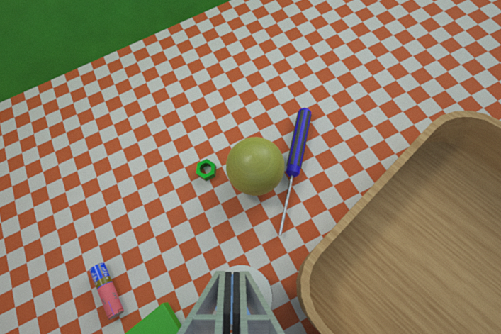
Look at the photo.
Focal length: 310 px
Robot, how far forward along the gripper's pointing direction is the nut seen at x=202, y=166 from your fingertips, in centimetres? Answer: 21.4 centimetres.
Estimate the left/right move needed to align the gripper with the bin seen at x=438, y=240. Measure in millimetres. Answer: Something like 186 millimetres to the right.
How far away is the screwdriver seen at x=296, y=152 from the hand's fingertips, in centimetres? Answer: Looks like 21.2 centimetres.
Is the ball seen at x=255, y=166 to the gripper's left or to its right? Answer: Pretty sure it's right.
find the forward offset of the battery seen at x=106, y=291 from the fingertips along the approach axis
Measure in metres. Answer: Roughly 0.140 metres.
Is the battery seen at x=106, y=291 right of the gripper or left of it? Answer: Left.
